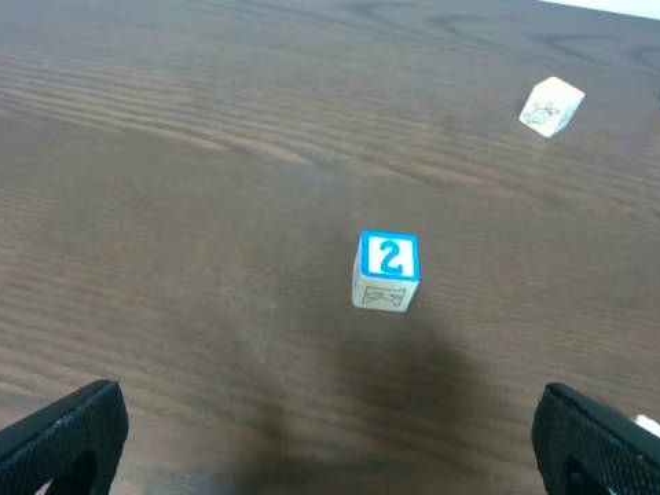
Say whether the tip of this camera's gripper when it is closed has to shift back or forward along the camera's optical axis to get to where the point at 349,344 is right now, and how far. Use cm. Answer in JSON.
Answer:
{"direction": "forward", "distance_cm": 13.4}

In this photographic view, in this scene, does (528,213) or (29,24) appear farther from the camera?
(29,24)

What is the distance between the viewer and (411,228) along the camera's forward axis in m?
0.281

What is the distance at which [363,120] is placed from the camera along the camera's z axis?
0.345 metres

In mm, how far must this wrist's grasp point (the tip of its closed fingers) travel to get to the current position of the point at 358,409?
123

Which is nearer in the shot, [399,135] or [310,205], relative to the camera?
[310,205]

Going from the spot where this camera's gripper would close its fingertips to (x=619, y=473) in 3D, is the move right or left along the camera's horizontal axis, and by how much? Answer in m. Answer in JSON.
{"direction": "right", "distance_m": 0.047}

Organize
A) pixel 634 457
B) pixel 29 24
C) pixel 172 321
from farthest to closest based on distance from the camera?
pixel 29 24 → pixel 172 321 → pixel 634 457

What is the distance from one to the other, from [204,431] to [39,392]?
0.255 feet

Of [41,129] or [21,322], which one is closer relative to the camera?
[21,322]

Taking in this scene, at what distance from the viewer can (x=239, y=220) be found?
0.272m

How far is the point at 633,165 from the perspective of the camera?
0.342 m

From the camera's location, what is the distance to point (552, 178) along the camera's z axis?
324mm

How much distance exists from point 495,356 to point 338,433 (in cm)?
9.2

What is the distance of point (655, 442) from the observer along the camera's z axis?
6.8cm

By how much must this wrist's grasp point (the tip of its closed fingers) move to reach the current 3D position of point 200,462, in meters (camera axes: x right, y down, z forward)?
(-0.054, 0.058, 0.094)

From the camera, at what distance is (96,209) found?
26.6cm

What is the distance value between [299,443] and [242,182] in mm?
166

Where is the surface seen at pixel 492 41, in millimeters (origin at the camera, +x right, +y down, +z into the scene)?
(162, -204, 442)

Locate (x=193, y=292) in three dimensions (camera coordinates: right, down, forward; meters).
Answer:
(-0.073, 0.024, 0.239)

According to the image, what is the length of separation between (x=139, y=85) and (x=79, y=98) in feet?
0.145

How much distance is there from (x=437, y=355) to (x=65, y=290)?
19.7cm

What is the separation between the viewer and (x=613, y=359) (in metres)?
0.239

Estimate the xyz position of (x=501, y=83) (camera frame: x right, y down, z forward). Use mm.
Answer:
(152, -146, 397)

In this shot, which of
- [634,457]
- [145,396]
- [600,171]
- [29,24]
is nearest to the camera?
[634,457]

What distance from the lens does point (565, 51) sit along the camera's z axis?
44.4 centimetres

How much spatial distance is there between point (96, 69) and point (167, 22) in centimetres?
9.1
